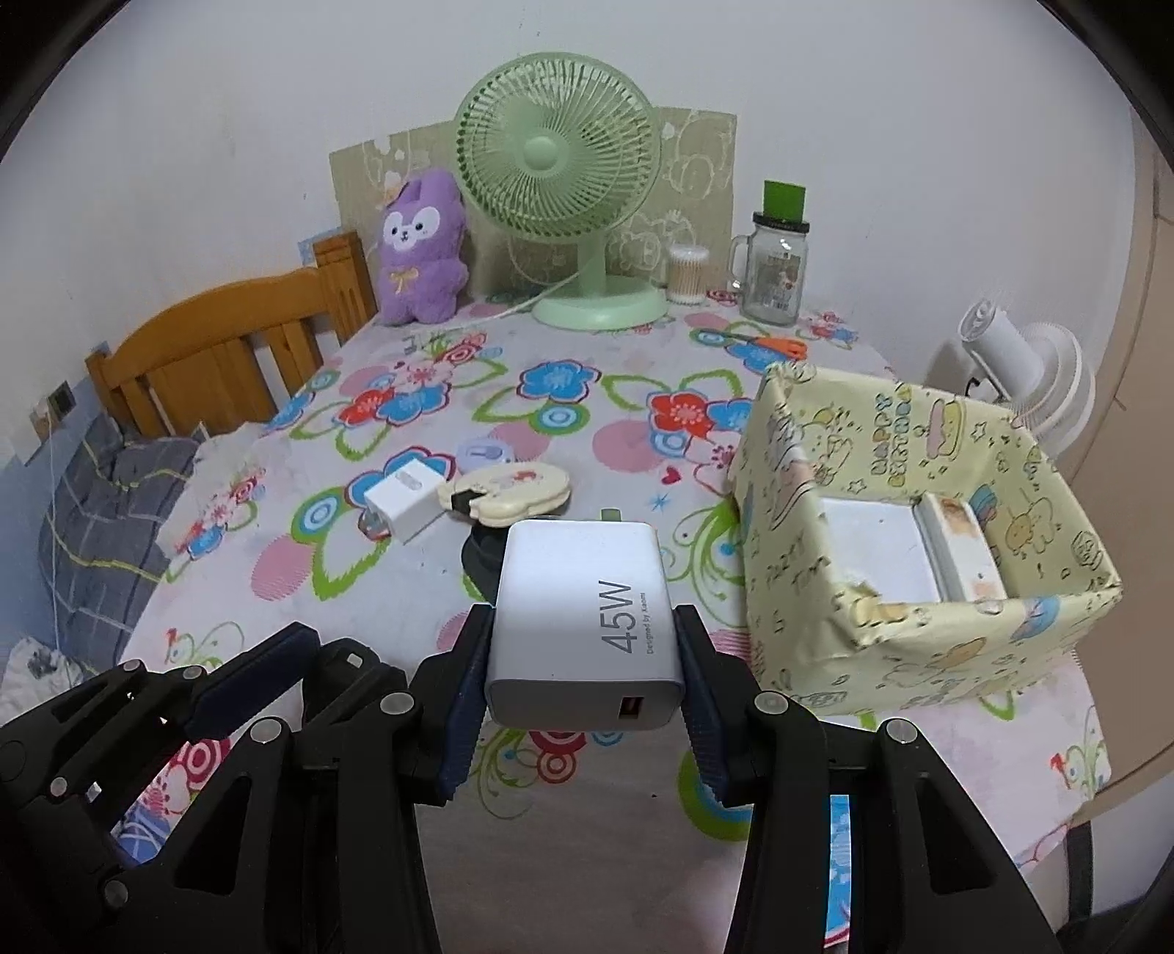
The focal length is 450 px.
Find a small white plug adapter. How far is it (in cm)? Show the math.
Location: (585, 634)
Edge pixels: (494, 625), (673, 625)
Apparent size = 673 − 494 = 179 px
Physical size ≈ 4.3 cm
Depth = focal length × physical size ÷ apparent size = 450 × 4.3 ÷ 179 = 10.8 cm
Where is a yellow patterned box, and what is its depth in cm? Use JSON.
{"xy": [825, 432], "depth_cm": 23.2}
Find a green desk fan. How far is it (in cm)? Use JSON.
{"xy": [556, 150], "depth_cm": 32.1}
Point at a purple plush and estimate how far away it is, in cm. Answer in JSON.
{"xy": [422, 269], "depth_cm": 50.7}
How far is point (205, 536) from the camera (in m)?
0.284
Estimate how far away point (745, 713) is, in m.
0.075
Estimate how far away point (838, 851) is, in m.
0.128
